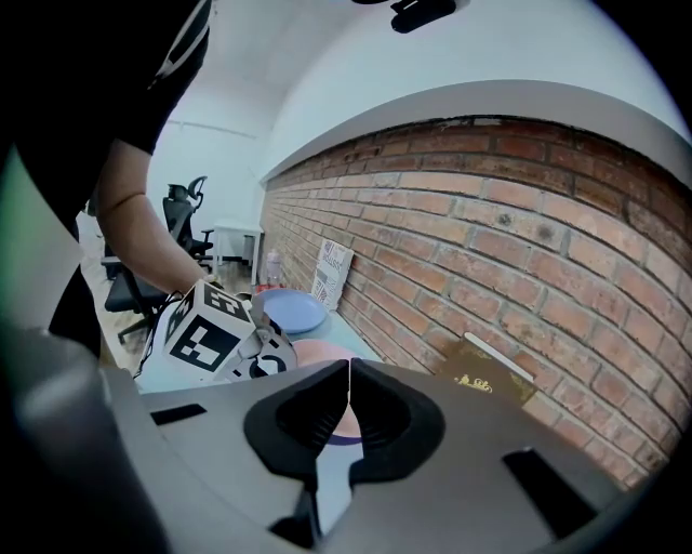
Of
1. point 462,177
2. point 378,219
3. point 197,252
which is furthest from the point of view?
point 197,252

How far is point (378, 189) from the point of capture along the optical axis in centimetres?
51.6

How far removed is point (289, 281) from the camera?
1.180 m

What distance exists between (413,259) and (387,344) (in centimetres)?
26.8

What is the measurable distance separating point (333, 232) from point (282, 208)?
102.8 centimetres

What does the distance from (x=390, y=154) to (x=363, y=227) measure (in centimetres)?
27.7

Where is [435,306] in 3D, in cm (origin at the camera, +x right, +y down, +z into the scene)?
(21.0, 6.9, 37.1)

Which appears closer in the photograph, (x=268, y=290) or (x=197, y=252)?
(x=268, y=290)

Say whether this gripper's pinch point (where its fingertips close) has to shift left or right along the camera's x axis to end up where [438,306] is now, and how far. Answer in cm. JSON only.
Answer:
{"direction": "right", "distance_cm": 22.2}

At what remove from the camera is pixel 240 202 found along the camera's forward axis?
2.245m

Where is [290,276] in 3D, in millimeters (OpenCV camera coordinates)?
(-431, -14, 1161)

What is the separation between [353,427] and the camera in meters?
0.246

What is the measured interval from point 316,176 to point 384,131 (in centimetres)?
54.3

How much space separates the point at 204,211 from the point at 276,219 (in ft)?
5.316

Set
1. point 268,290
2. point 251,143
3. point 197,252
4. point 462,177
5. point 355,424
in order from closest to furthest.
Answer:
point 355,424 < point 462,177 < point 268,290 < point 197,252 < point 251,143

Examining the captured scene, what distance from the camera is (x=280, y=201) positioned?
1.530 meters

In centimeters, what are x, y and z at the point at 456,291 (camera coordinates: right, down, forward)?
(24.3, 3.0, 33.2)

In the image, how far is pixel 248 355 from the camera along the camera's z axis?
145 millimetres

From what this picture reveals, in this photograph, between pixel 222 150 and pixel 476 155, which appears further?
pixel 222 150

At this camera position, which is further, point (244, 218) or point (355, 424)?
point (244, 218)

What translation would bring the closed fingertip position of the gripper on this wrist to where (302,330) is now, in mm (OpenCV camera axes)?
(-138, 108, 377)

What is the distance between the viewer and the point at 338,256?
60.2 centimetres

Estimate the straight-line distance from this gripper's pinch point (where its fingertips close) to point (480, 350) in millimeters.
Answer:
269

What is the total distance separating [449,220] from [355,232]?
343mm

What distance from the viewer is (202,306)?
0.351ft

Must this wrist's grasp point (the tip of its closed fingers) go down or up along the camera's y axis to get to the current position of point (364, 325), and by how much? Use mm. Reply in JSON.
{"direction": "down", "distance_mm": 110}

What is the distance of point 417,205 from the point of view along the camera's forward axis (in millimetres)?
406
